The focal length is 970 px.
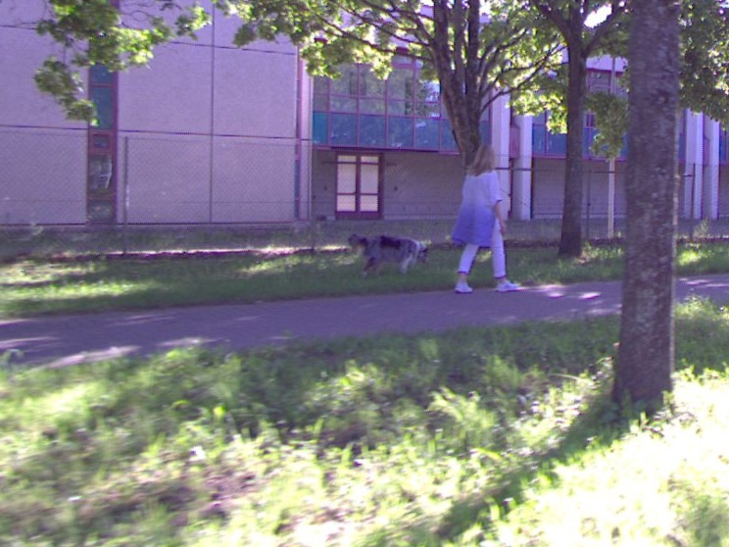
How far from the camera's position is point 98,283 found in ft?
36.6

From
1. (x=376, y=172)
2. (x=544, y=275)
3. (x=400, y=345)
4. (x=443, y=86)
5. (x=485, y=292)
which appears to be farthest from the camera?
(x=376, y=172)

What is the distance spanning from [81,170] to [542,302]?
19585 millimetres

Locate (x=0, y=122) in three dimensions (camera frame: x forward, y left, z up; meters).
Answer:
(26.35, 8.86, 3.71)

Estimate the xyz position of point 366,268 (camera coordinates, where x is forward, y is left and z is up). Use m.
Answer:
(13.01, -0.06, 0.08)

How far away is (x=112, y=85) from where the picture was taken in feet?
90.1

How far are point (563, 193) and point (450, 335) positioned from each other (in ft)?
118

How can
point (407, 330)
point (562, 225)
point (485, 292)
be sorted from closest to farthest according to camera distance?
1. point (407, 330)
2. point (485, 292)
3. point (562, 225)

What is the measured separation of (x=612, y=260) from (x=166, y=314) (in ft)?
25.3

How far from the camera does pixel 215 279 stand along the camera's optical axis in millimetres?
11334

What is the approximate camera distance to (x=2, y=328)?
8528 millimetres

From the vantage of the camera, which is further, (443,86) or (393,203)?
(393,203)

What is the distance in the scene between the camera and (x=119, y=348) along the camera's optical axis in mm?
7785

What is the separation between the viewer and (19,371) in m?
6.65

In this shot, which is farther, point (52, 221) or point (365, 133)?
point (365, 133)

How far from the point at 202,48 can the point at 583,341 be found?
2228 cm

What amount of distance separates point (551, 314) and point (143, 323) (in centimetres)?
360

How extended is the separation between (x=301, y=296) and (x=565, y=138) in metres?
31.5

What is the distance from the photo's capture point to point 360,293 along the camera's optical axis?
34.9 ft

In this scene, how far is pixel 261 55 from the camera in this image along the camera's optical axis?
94.8 ft

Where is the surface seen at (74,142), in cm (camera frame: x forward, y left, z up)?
(2712, 733, 334)

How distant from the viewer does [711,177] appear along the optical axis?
142 feet

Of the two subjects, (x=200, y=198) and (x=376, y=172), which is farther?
(x=376, y=172)
